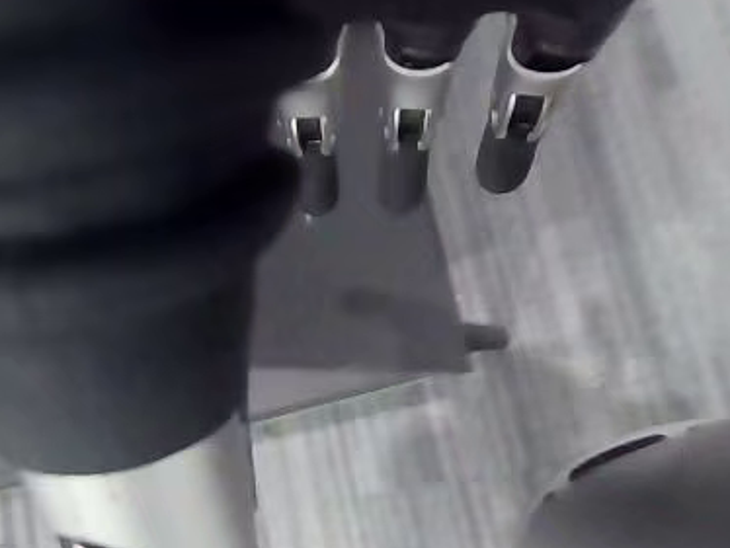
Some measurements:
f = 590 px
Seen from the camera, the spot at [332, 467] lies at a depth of 73 centimeters.
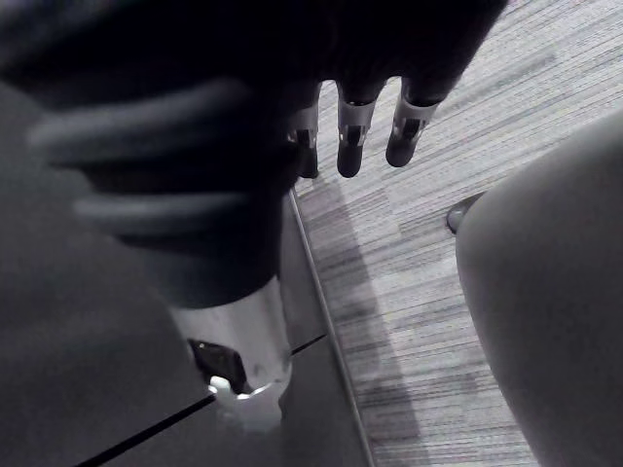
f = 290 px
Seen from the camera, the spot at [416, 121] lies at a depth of 13 centimeters.
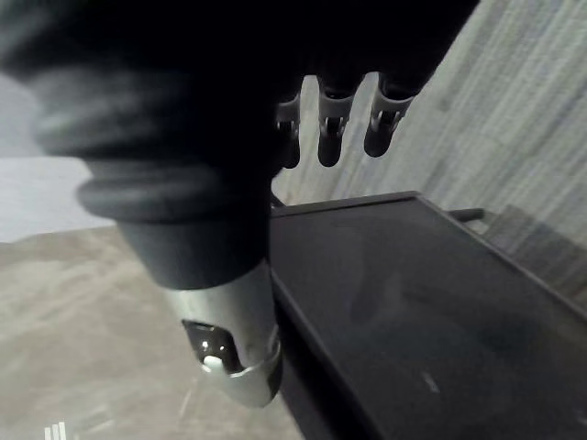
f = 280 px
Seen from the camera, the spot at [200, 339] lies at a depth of 7 centimeters.
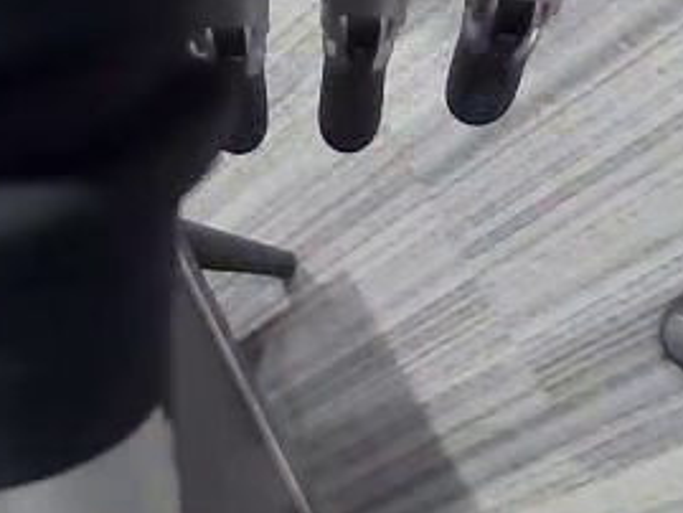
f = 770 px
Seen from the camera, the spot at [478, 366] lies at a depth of 63 centimeters.
